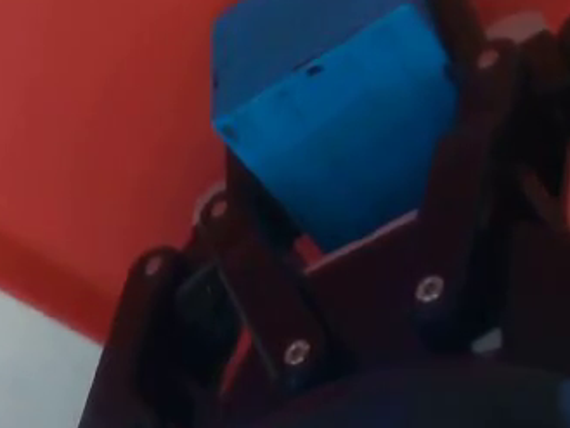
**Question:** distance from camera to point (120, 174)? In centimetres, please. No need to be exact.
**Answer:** around 30cm

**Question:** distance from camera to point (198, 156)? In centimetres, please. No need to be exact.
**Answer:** around 30cm

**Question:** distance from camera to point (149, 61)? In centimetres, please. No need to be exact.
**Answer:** around 28cm

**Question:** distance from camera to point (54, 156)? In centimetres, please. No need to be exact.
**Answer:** around 30cm

